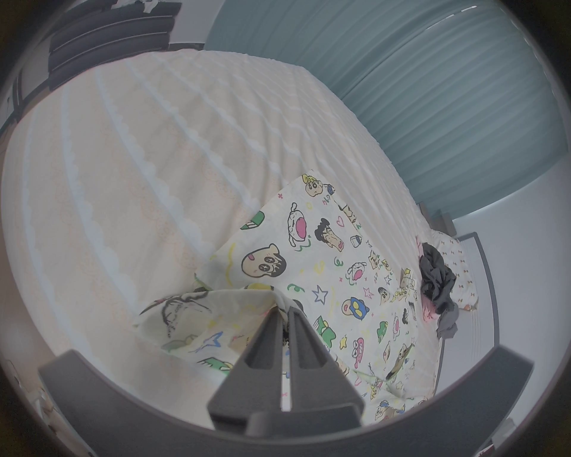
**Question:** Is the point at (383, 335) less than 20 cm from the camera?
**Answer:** no

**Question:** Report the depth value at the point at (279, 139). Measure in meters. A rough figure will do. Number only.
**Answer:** 0.26

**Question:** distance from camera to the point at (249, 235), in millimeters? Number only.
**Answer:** 161

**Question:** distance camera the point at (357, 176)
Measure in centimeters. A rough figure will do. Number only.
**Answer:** 40

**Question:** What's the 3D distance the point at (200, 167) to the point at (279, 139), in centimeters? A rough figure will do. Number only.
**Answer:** 16

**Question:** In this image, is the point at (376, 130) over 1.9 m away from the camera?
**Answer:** no

